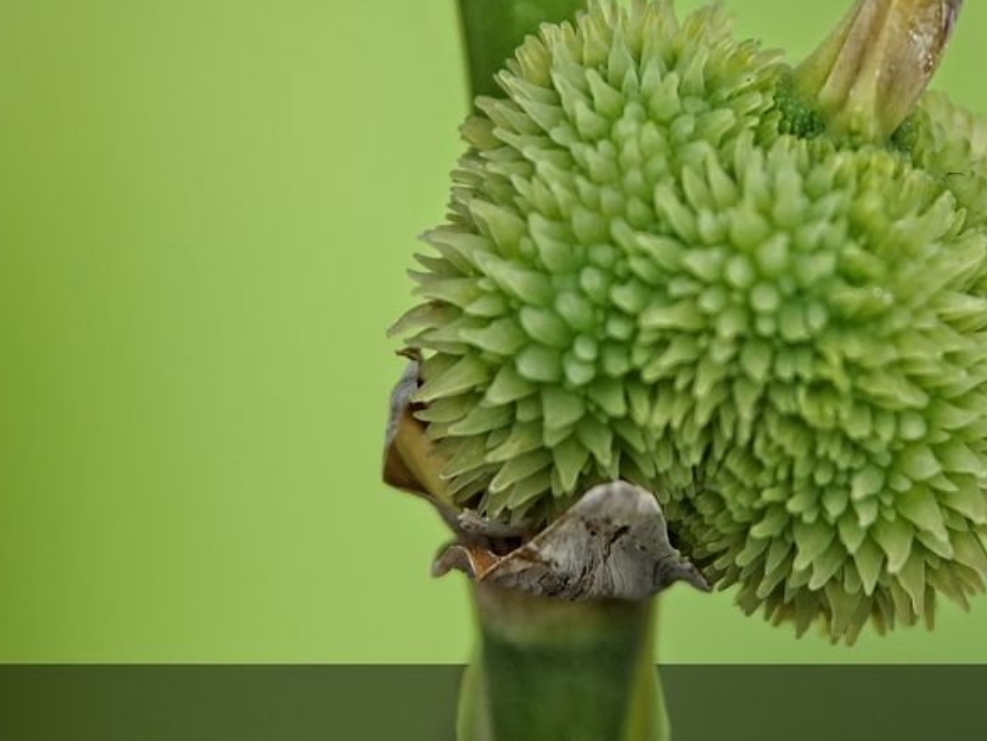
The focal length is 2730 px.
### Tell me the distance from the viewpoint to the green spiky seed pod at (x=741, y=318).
0.104 meters.

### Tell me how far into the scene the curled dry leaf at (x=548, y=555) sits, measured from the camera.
0.107 meters.

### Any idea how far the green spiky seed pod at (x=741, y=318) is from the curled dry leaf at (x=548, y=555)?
0.012 meters.

